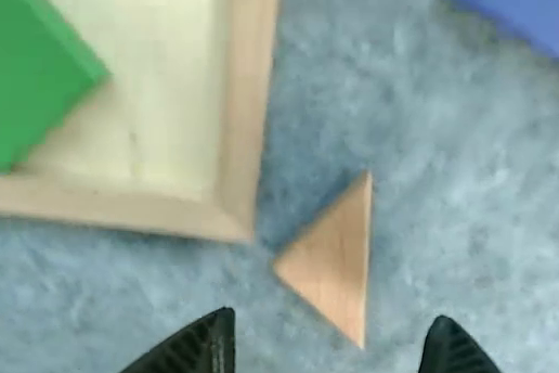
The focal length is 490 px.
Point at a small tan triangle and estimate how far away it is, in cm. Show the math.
Pixel: (324, 264)
Edge pixels: (279, 256), (368, 260)
Size in pixels = sqrt((368 - 279)^2 + (260 - 256)^2) = 89 px
Physical size ≈ 2.3 cm
Depth = focal length * physical size / size in pixels = 490 * 2.3 / 89 = 12.7 cm
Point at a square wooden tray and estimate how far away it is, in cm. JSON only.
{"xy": [158, 154], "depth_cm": 11.7}
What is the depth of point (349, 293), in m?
0.133
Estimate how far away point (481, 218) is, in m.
0.126
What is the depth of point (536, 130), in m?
0.116
